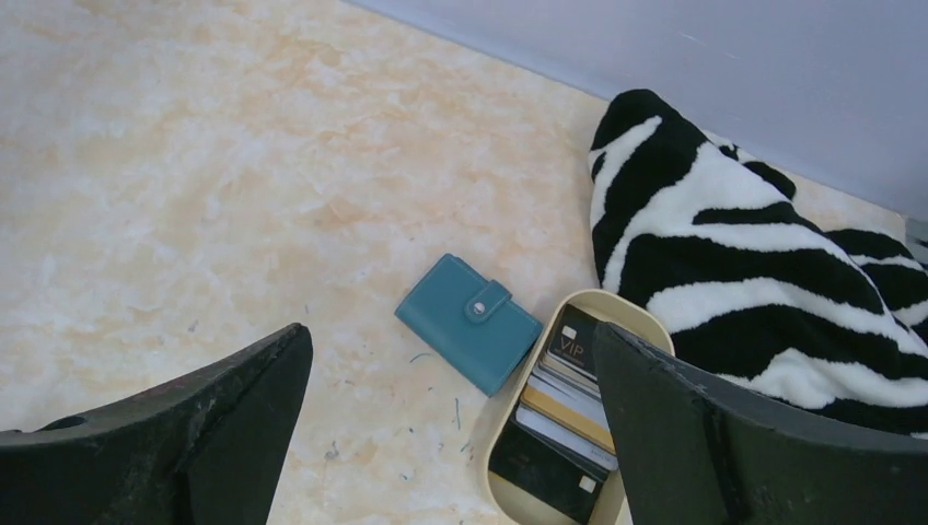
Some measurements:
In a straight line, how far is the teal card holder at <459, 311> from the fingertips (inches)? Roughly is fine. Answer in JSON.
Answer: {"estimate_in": 10}
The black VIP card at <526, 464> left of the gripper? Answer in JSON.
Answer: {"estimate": false}
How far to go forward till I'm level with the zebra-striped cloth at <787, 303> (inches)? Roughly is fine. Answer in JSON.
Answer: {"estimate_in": 6}
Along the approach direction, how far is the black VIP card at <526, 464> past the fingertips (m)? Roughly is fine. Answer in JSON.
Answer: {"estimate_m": 0.03}
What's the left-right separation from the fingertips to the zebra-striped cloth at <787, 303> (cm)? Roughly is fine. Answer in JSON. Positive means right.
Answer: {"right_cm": 27}
